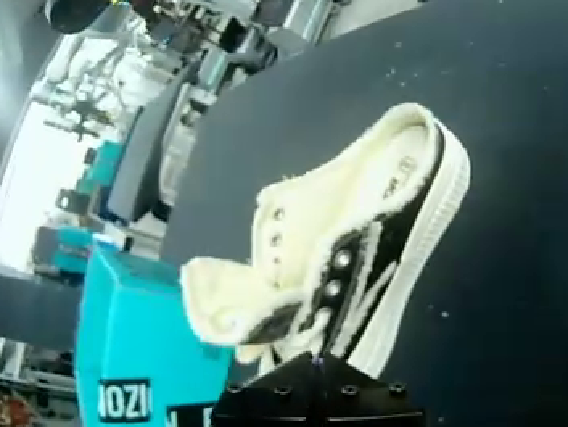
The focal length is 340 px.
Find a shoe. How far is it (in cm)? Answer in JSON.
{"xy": [346, 232], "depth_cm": 17.7}
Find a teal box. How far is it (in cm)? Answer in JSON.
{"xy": [150, 379], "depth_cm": 31.9}
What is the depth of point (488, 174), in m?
0.219
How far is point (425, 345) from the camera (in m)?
0.222
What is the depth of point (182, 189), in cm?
70.9
